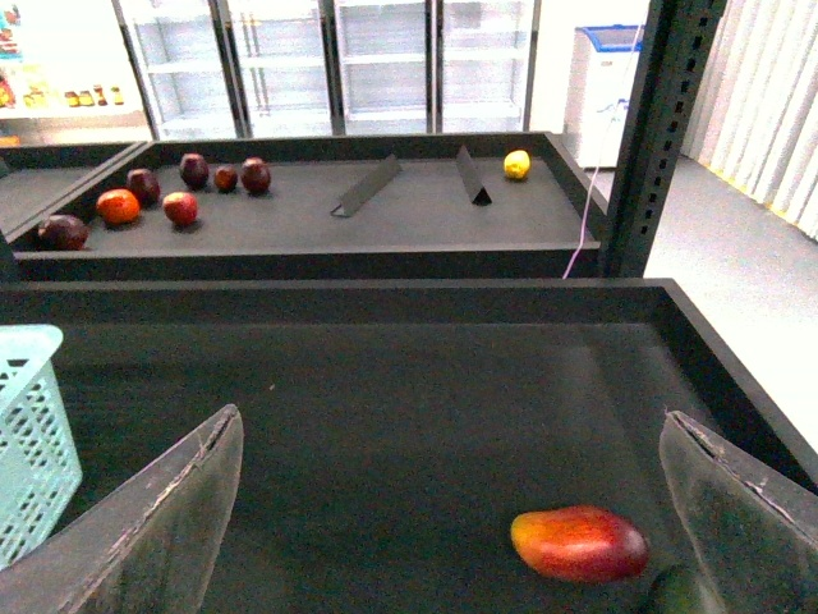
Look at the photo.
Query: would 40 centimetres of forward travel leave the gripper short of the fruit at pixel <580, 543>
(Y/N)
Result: N
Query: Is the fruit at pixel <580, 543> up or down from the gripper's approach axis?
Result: In the end effector's frame, pointing straight at the fruit at pixel <580, 543> requires the gripper to move down.
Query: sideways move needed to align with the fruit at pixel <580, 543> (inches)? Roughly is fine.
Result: The left-right offset of the fruit at pixel <580, 543> with respect to the end effector is 6 inches to the right.
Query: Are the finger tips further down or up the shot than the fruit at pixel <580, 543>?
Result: The finger tips are further up in the shot.
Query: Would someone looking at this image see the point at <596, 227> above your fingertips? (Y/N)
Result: Y.
